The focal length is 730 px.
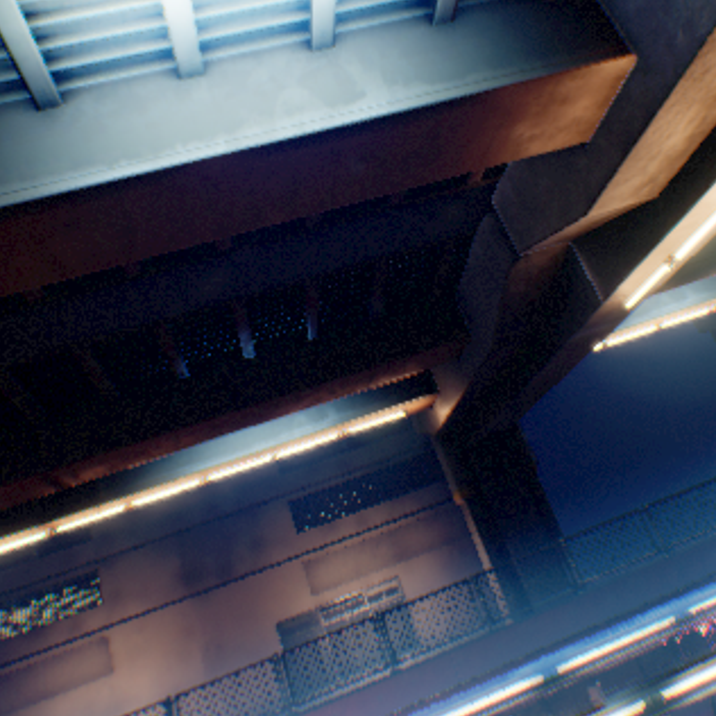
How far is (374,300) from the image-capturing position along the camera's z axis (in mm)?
18884

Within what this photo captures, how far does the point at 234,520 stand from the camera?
39.2 meters

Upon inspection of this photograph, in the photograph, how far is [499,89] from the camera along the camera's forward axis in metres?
9.15

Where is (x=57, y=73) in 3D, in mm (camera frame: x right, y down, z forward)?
(-3723, -3533, 8511)

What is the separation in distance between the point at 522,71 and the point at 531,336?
1050 centimetres

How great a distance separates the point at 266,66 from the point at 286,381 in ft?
36.8

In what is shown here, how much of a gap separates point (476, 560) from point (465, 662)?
849 inches

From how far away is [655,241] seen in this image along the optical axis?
12.9 meters

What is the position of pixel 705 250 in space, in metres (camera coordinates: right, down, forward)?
(10.40, -3.32, 21.35)

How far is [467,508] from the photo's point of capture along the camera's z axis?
29135mm

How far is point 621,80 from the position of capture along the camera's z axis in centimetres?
996

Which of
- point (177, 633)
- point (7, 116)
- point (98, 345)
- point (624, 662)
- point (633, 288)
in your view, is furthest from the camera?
point (177, 633)

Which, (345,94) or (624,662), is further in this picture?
(624,662)

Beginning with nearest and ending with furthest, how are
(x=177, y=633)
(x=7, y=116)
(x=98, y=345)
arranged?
(x=7, y=116)
(x=98, y=345)
(x=177, y=633)

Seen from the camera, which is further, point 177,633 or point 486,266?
point 177,633

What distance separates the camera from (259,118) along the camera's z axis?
8.69m

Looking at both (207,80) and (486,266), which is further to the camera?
(486,266)

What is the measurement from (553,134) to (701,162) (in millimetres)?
2398

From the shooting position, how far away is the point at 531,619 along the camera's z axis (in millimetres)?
18699

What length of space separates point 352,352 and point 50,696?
26.4 meters

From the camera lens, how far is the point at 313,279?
1676 centimetres

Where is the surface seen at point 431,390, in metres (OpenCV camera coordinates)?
(2.50, 0.91, 25.16)

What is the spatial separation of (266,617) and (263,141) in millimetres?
32994
